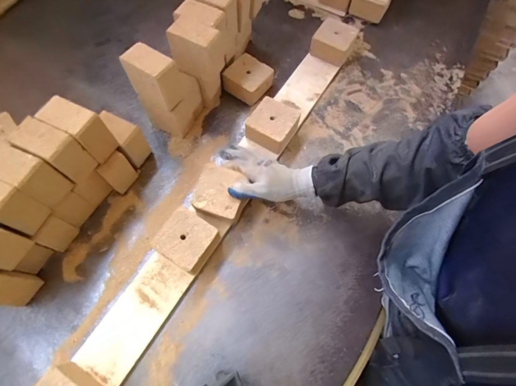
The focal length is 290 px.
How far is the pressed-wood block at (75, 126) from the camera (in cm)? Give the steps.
Endpoints: (47, 102), (115, 150)
True size ≈ 14.2 cm
Size in pixels = √((115 − 47)² + (150 − 102)²) = 83 px
Depth = focal length × true size ÷ size in pixels = 290 × 14.2 ÷ 83 = 49.6 cm
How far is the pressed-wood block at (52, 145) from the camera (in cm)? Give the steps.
Endpoints: (18, 125), (93, 171)
True size ≈ 14.5 cm
Size in pixels = √((93 − 18)² + (171 − 125)²) = 88 px
Depth = focal length × true size ÷ size in pixels = 290 × 14.5 ÷ 88 = 47.8 cm
